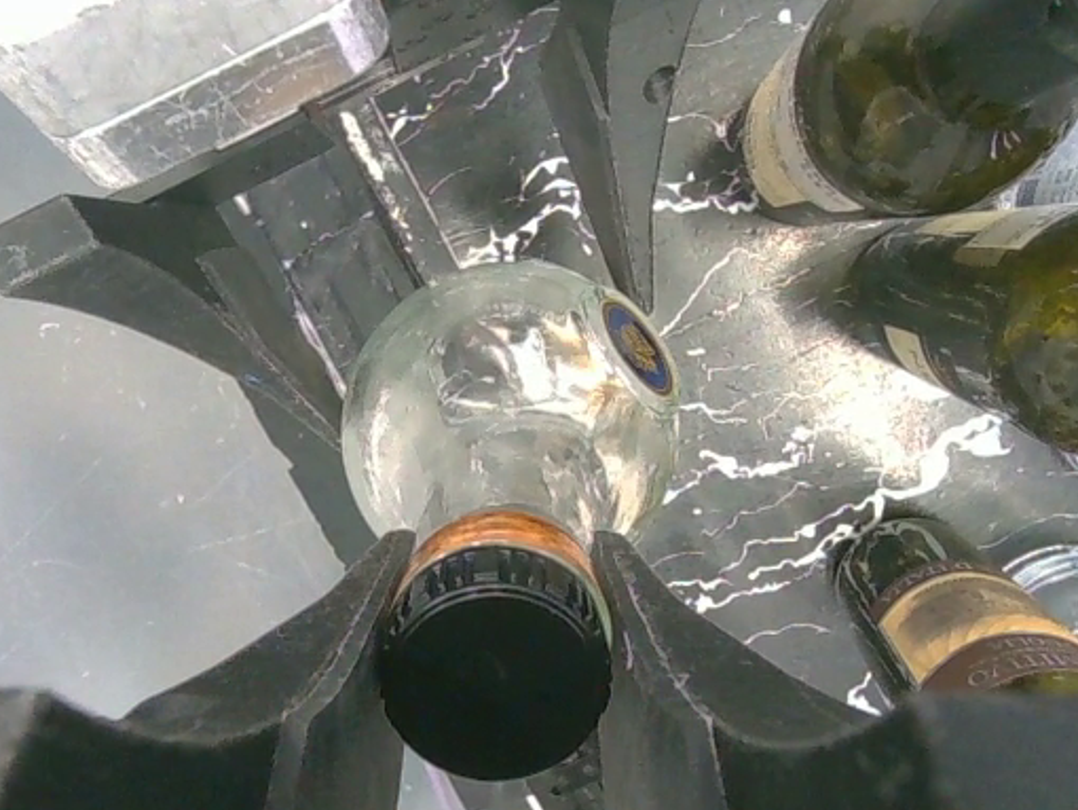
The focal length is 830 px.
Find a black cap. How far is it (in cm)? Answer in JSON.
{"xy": [495, 658], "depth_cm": 10.6}
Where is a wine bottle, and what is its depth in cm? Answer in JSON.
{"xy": [1045, 314], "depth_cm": 22.6}
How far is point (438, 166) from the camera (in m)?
0.431
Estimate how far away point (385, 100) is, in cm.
42.6
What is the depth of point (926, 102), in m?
0.199
